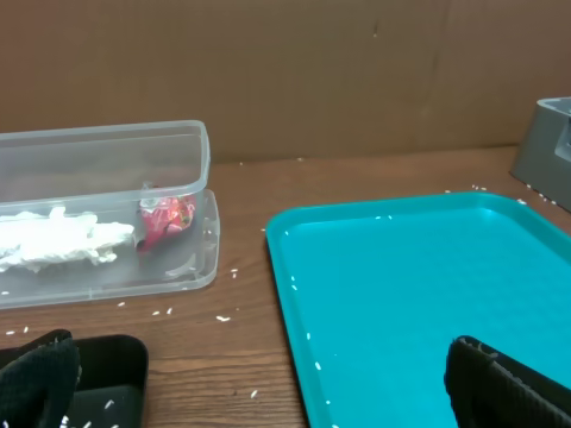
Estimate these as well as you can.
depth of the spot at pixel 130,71 54.7 cm
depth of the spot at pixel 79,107 56.7 cm
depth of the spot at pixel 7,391 6.7 cm
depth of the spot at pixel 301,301 34.2 cm
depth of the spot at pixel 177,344 30.1 cm
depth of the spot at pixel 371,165 59.8 cm
